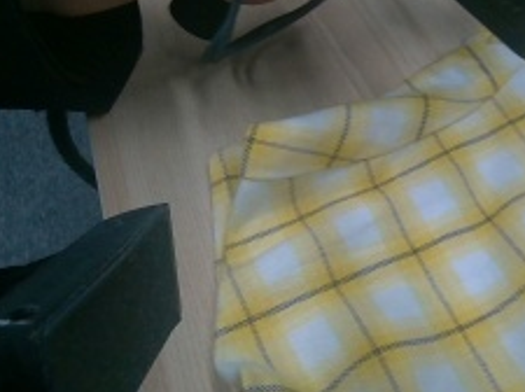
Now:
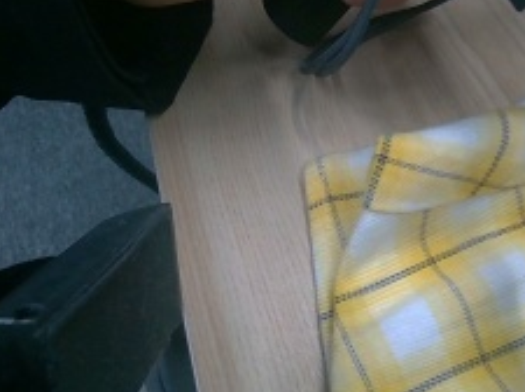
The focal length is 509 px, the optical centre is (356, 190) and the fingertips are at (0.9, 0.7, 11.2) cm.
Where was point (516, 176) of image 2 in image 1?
[364, 151]
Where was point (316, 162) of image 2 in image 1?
[218, 151]
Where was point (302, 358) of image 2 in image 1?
[202, 293]
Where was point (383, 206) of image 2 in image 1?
[254, 175]
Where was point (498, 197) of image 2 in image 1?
[351, 167]
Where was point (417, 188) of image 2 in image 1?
[279, 161]
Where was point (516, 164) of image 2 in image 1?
[360, 141]
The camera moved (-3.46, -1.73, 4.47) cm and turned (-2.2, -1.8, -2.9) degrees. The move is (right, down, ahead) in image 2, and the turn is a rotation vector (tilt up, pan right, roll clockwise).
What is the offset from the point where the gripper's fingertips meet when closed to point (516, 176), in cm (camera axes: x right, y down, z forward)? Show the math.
Match in image 1: (364, 151)
Lens distortion: small
Corrected for the turn = (364, 151) rotated by (2.2, 1.8, 2.9) degrees = (383, 132)
Shift in x = 383 - 516 = -133 px
Pixels from centre = 383 - 356 = 27 px
Depth = (focal length × move right - pixels from centre × move ahead) / shift = (509 × (-3.46) - 27 × 4.47) / (-133) = (-1761.14 - 120.69) / (-133) = -1881.83 / (-133) = 14.1 cm
Right of the camera = (x - centre x) × depth / focal length = (516 - 356) × 14.1 / 509 = 4.4 cm
Down from the camera = (y - centre y) × depth / focal length = (176 - 190) × 14.1 / 509 = -0.4 cm
Offset = (right, down, depth) - fingertips = (4.4, -0.4, 14.1) - (0.9, 0.7, 11.2) = (3.5, -1.1, 2.9) cm
Between the fingers? no
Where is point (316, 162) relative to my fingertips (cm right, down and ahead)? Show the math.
Match in image 1: (218, 151)
Lens distortion: small
Corrected for the turn = (218, 151) rotated by (2.2, 1.8, 2.9) degrees = (237, 125)
Shift in x = 237 - 316 = -79 px
Pixels from centre = 237 - 356 = -119 px
Depth = (focal length × move right - pixels from centre × move ahead) / shift = (509 × (-3.46) - (-119) × 4.47) / (-79) = (-1761.14 - (-531.93)) / (-79) = -1229.21 / (-79) = 15.6 cm
Right of the camera = (x - centre x) × depth / focal length = (316 - 356) × 15.6 / 509 = -1.2 cm
Down from the camera = (y - centre y) × depth / focal length = (162 - 190) × 15.6 / 509 = -0.9 cm
Offset = (right, down, depth) - fingertips = (-1.2, -0.9, 15.6) - (0.9, 0.7, 11.2) = (-2.1, -1.6, 4.4) cm
Between the fingers? no
